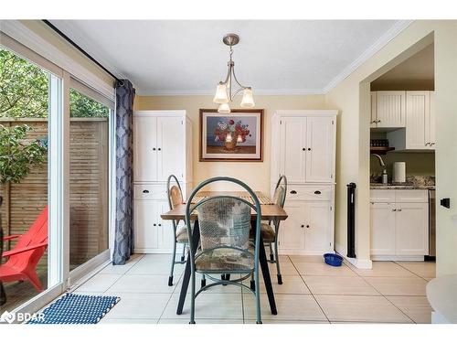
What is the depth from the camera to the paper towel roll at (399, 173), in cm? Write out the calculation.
Edges: (399, 161), (399, 183)
Physical size parallel to the image plane: about 28.3 cm
Size in the image = 183 - 161 = 22 px
Focal length: about 220 px
Depth = focal length * physical size / size in the image = 220 * 28.3 / 22 = 283.0 cm
